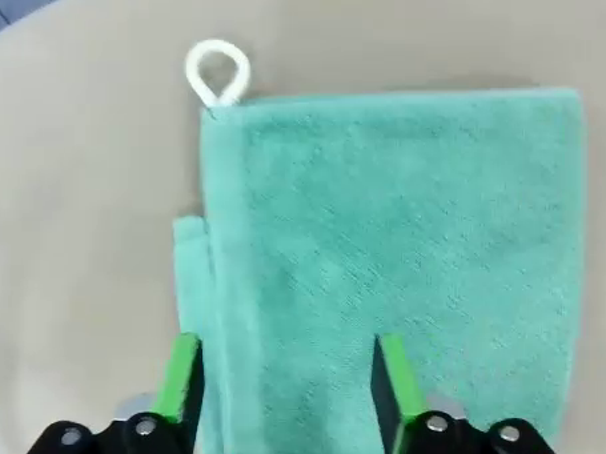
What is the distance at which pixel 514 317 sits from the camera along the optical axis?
0.209m

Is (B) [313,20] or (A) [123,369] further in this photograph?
(A) [123,369]

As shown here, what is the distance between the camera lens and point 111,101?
217 millimetres

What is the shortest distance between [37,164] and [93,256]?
0.059m

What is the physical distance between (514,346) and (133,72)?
0.225m

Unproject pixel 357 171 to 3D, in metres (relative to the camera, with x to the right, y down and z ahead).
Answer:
(0.023, -0.024, 0.202)

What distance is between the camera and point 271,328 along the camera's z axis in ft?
0.722

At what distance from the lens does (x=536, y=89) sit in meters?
0.190

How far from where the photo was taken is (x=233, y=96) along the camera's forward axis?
0.207m

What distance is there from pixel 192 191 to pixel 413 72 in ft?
0.373

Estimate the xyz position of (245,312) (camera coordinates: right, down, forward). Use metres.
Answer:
(-0.027, 0.040, 0.222)

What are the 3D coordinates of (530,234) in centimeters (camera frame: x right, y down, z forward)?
(10.4, 0.4, 20.2)

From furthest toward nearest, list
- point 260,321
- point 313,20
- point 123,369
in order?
point 123,369, point 260,321, point 313,20

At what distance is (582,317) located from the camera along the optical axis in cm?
20.8

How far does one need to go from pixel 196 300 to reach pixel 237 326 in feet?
0.080

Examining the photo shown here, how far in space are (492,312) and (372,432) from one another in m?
0.084

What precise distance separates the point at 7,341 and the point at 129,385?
0.090 m

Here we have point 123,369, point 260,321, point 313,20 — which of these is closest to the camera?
point 313,20

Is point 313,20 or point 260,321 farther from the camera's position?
point 260,321

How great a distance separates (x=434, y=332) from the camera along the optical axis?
8.37 inches

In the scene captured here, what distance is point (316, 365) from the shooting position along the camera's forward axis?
22.1 cm

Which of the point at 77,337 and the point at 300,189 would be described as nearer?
the point at 300,189

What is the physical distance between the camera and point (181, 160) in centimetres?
21.8
